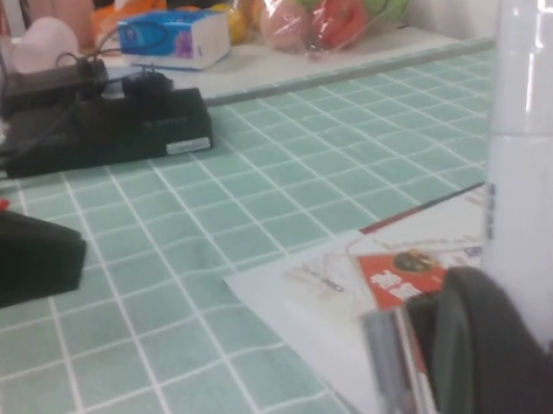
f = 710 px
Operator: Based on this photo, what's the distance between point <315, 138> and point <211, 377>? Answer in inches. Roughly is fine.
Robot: 16
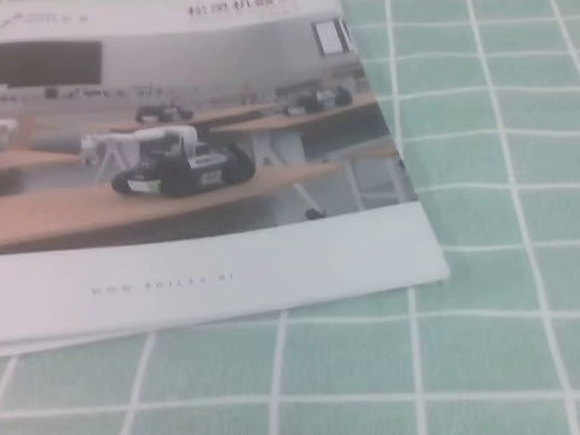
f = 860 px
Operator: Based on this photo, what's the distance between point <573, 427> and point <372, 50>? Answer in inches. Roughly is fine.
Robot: 11
